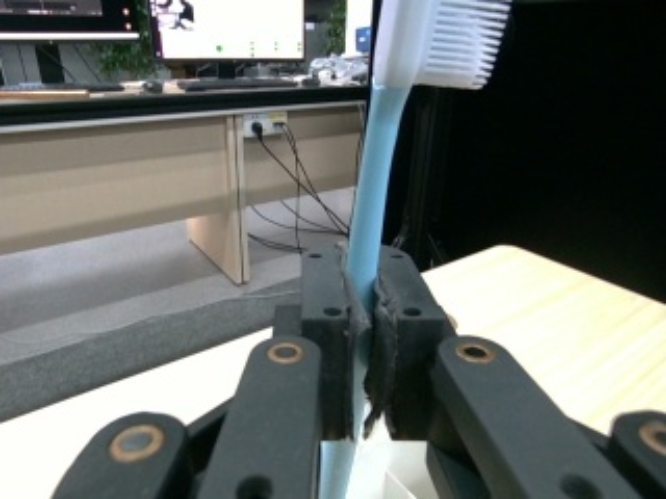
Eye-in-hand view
> How much farther from the camera is the spot at pixel (140,252) than the spot at pixel (567,308) (mm)? Roughly is fine. Spell it out.
One thousand five hundred seventy-three millimetres
> How much farther from the camera is the spot at pixel (44,464) than the spot at pixel (400,57) (mm)? Roughly is fine. Spell it out.
Two hundred thirty-one millimetres
> How much farther from the camera is the spot at pixel (198,325) than the spot at pixel (492,369) (mm)? Roughly is fine. Spell it out.
One thousand five hundred twenty-two millimetres
> Estimate how far from the lens the spot at pixel (550,198) is. [mm] Roughly is fine. Spell it out.
One thousand one hundred seventy-nine millimetres
> how far away is the spot at pixel (198,325) from the spot at pixel (140,252)
[mm] Roughly is fine. Spell it out.
Seven hundred three millimetres
> Let me check the distance from the spot at pixel (567,308) to the spot at pixel (492,369). [mm] Roughly is fine. Spell it out.
Five hundred seven millimetres
> Straight-line distance, the spot at pixel (400,57) to the spot at pixel (550,198) (mm)? Roughly is fine. Spell it out.
One thousand two hundred thirty-one millimetres
